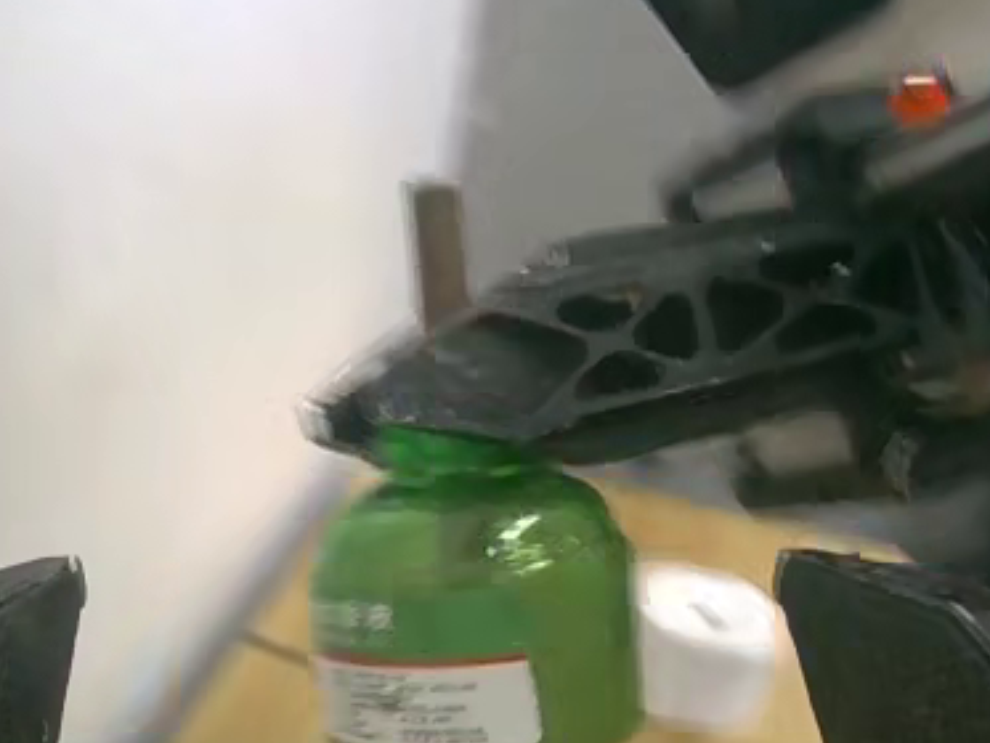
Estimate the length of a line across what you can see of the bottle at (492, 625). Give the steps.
Physical span ≈ 4.4 cm
Opposite edges: (311, 637), (634, 616)
Span in pixels = √((634 − 311)² + (637 − 616)²) = 324 px
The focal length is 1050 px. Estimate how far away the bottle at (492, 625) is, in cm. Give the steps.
Depth = focal length × physical span / span in pixels = 1050 × 4.4 / 324 = 14.3 cm
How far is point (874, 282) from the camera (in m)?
0.138
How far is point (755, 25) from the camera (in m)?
0.164
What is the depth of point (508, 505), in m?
0.133
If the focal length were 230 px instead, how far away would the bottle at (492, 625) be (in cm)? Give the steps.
Depth = focal length × physical span / span in pixels = 230 × 4.4 / 324 = 3.1 cm
